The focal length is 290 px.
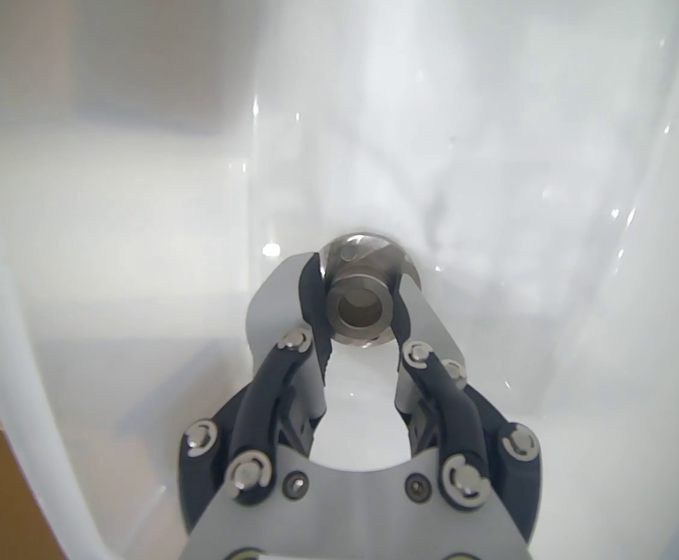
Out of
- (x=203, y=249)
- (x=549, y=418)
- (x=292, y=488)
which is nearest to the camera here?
(x=292, y=488)

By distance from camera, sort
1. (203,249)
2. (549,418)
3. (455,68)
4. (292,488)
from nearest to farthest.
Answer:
1. (292,488)
2. (455,68)
3. (203,249)
4. (549,418)

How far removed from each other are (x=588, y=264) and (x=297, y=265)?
0.130 metres

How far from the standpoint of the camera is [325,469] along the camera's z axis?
6.1 centimetres

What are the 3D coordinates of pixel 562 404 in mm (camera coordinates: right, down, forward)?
(123, 68, 150)

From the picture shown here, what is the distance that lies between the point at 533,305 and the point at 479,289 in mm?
28

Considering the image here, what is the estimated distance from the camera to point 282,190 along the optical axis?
4.96 inches

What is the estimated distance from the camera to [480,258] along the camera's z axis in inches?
5.04

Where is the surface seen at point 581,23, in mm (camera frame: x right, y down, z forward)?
(89, -95, 96)

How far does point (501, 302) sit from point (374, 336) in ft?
0.204

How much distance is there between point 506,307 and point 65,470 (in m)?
0.166

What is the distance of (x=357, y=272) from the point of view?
120mm

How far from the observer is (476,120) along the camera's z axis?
11.1 centimetres

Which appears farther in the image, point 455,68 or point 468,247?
point 468,247

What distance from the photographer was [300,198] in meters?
0.126

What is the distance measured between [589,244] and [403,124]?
0.317 feet

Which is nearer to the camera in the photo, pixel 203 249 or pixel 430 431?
pixel 430 431

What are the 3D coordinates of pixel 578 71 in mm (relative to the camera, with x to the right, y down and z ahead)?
(90, -79, 101)

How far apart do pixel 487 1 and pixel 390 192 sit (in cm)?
7.5

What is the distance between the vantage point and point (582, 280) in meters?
0.127

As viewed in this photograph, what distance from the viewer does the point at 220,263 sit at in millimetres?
133

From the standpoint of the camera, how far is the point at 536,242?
12.4cm
